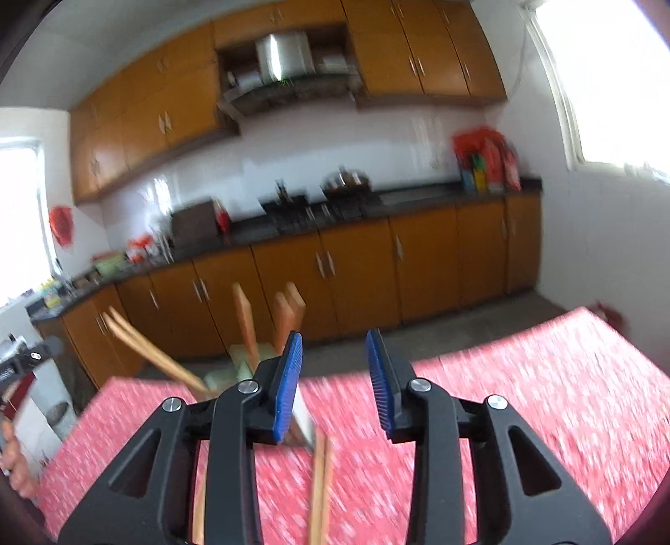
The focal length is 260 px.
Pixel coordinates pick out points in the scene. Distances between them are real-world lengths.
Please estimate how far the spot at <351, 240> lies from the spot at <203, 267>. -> Somewhere around 87 cm.
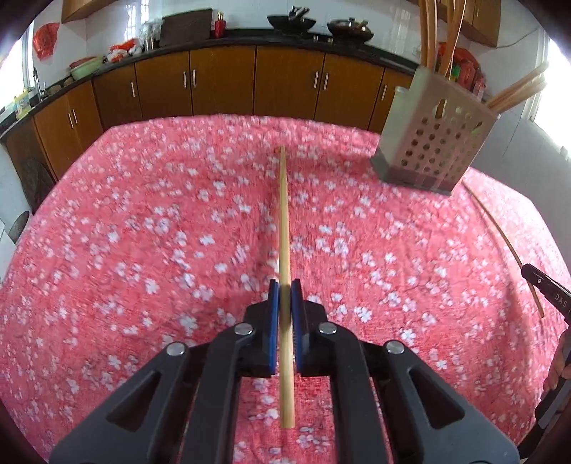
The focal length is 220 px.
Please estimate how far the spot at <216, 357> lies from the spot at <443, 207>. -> Somewhere around 29 cm.
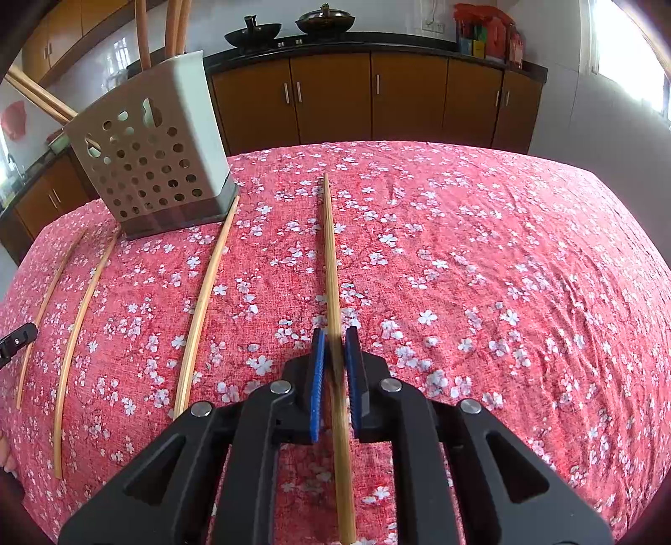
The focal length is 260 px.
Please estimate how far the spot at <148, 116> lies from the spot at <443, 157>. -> Somewhere around 30 cm.
